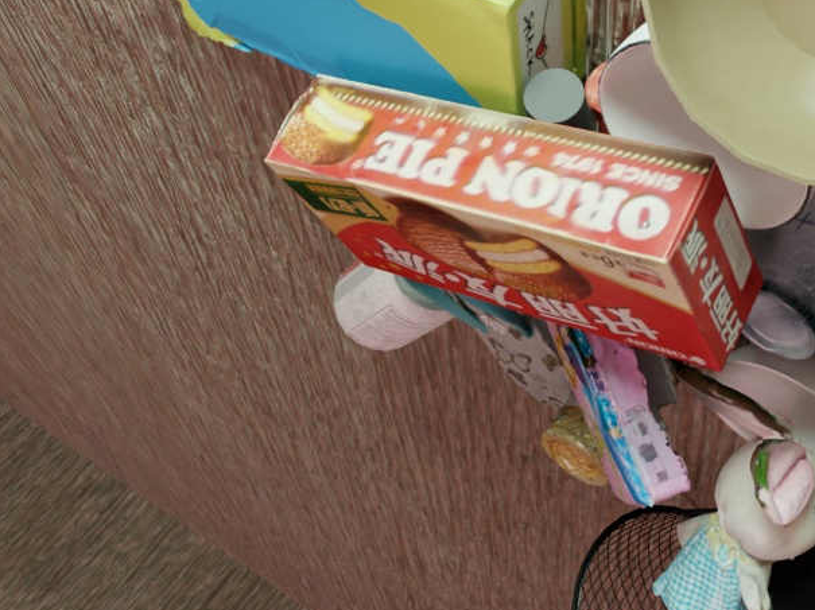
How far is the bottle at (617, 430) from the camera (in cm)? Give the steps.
Opposite edges: (594, 337), (658, 503)
Actual span ~ 12.2 cm
Apparent span = sqrt((658 - 594)**2 + (503 - 337)**2) = 178 px
Focal length ~ 1240 px
Depth = focal length * actual span / apparent span = 1240 * 12.2 / 178 = 85.0 cm
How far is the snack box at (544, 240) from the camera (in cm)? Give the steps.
Opposite edges: (271, 143), (761, 287)
Actual span ~ 26.0 cm
Apparent span = sqrt((761 - 271)**2 + (287 - 143)**2) = 511 px
Depth = focal length * actual span / apparent span = 1240 * 26.0 / 511 = 63.1 cm
